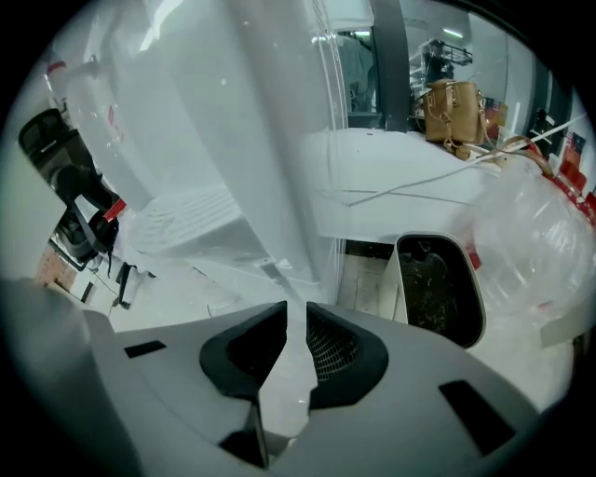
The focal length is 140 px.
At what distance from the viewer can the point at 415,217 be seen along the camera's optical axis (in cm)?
31.4

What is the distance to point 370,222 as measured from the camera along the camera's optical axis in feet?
1.26

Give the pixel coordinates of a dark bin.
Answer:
(439, 284)

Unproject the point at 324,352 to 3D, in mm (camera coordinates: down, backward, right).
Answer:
(82, -80, 19)

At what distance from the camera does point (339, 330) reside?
0.233ft

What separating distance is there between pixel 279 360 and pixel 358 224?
482mm

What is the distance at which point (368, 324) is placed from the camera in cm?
6.9

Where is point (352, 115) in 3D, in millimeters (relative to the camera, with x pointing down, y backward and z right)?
(-420, -383, 192)

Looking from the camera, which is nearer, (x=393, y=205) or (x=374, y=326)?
(x=374, y=326)

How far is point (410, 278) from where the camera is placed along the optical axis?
287 mm

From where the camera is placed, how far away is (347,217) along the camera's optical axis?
399 millimetres

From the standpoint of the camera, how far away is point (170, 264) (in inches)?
29.04

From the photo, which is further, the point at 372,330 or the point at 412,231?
the point at 412,231

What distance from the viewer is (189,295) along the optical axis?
55.3 centimetres

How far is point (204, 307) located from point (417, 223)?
831 millimetres

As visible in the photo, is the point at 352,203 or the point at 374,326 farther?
the point at 352,203

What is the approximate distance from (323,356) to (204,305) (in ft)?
2.10

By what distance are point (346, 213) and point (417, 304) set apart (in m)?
0.29
